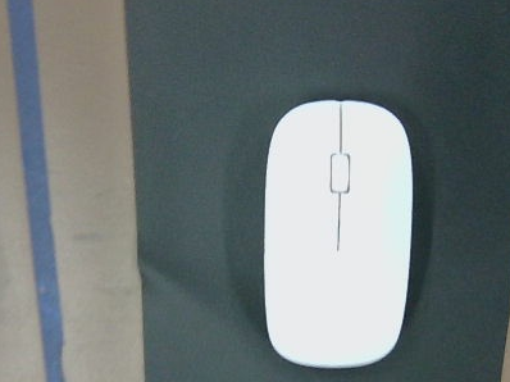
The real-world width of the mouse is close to 5.8cm.
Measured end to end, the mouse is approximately 11.2cm.
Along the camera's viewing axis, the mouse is 22.8cm out.
